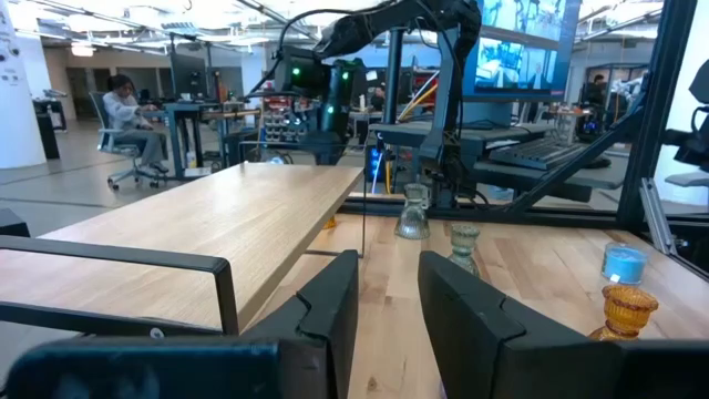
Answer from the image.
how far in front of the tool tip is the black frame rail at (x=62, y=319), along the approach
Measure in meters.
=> 0.052
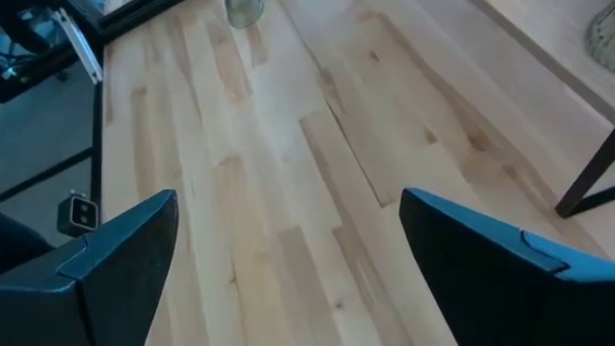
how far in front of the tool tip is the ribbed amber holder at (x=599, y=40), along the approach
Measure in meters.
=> 0.134
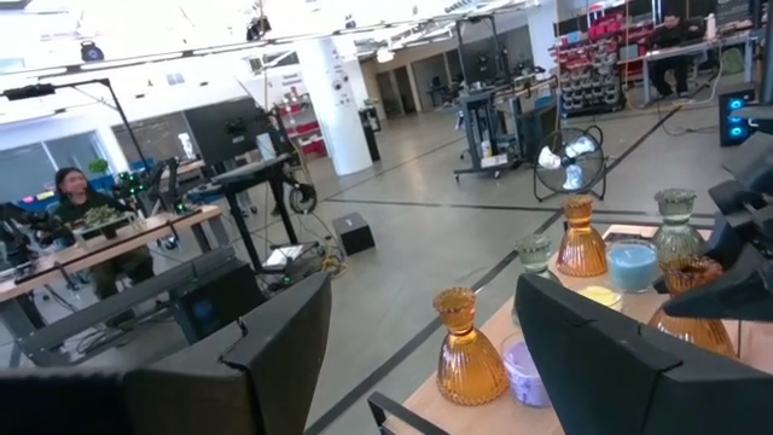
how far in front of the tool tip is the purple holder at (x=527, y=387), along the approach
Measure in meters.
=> 0.151
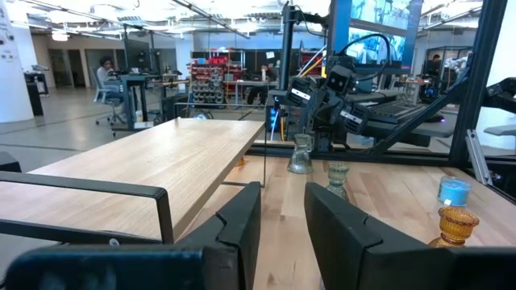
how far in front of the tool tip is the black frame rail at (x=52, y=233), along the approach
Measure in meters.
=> 0.051
